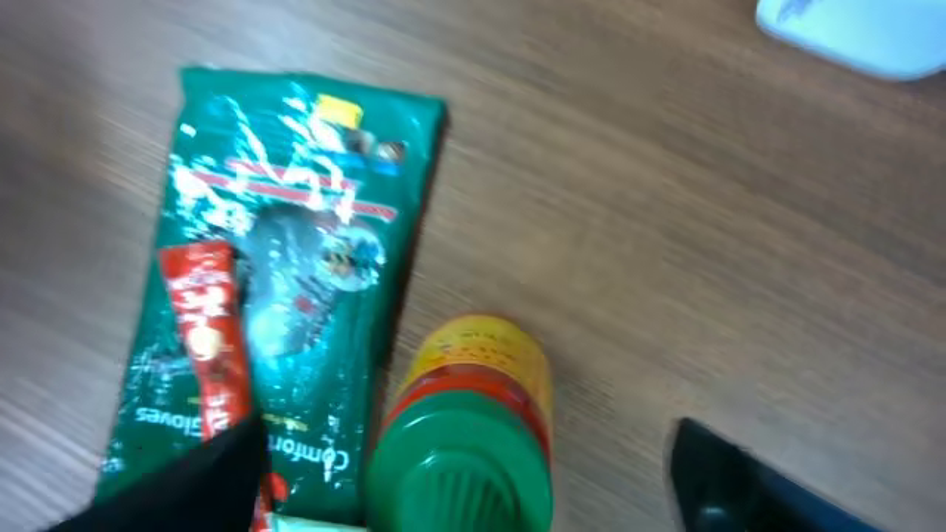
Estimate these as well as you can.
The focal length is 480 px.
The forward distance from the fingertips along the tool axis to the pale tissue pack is 0.17 metres.
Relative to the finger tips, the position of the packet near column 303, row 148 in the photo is higher.
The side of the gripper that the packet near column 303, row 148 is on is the left.
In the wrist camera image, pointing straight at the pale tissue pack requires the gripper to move up.
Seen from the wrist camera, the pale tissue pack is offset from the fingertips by 0.18 metres right.
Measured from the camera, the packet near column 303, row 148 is 0.24 metres away.
